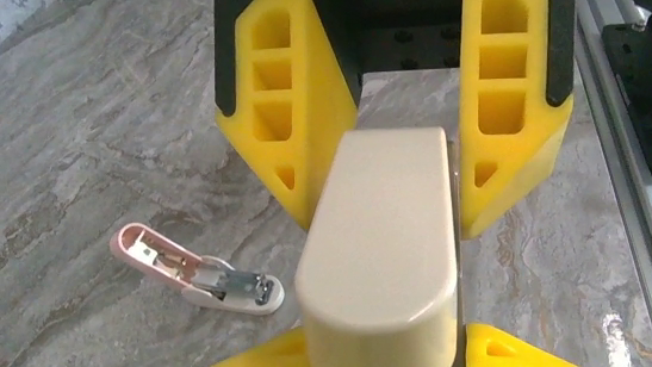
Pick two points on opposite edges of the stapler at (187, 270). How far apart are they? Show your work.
Actual span ≈ 11.3 cm
Edge pixels: (111, 240), (278, 307)
Span in the image = √((278 − 111)² + (307 − 240)²) = 180 px
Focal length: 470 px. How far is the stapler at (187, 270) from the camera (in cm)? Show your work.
Depth = focal length × actual span / span in the image = 470 × 11.3 / 180 = 29.5 cm
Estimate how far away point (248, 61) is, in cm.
12.0
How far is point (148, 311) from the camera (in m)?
0.329
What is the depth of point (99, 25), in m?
0.618
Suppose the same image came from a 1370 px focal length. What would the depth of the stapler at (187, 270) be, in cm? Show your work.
Depth = focal length × actual span / span in the image = 1370 × 11.3 / 180 = 86.0 cm
